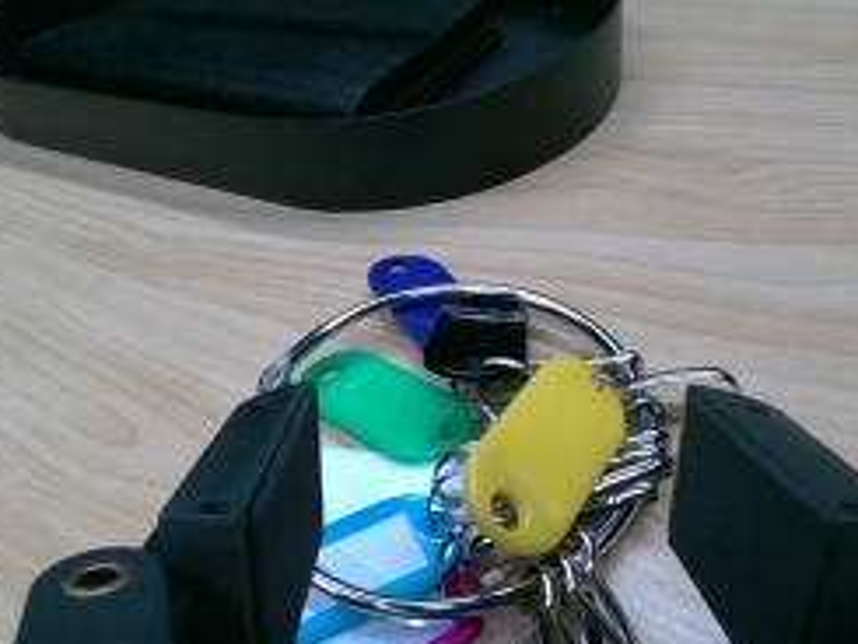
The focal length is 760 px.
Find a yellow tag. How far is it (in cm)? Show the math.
Location: (544, 456)
Edges: (497, 416), (589, 492)
Apparent size = √((589 - 497)² + (492 - 416)²) = 119 px
Physical size ≈ 2.1 cm
Distance = focal length × physical size / apparent size = 760 × 2.1 / 119 = 13.4 cm
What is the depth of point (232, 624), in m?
0.072
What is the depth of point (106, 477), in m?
0.175
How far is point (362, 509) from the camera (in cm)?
15.3
